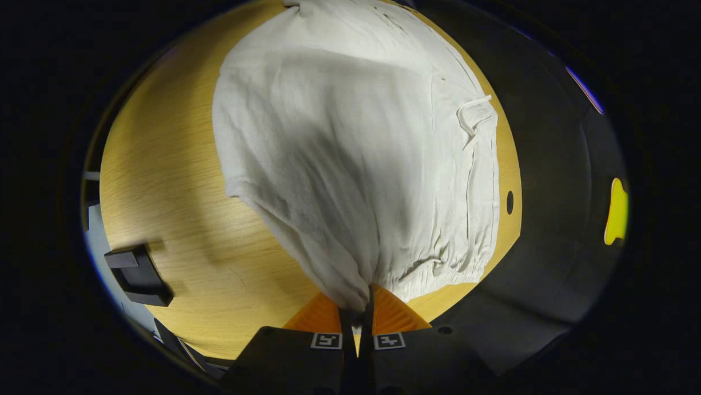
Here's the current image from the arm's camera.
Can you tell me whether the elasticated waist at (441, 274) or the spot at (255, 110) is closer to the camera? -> The spot at (255, 110).
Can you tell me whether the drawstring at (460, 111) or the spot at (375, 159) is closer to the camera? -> The spot at (375, 159).
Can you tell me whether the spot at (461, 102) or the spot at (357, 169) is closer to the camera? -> The spot at (357, 169).
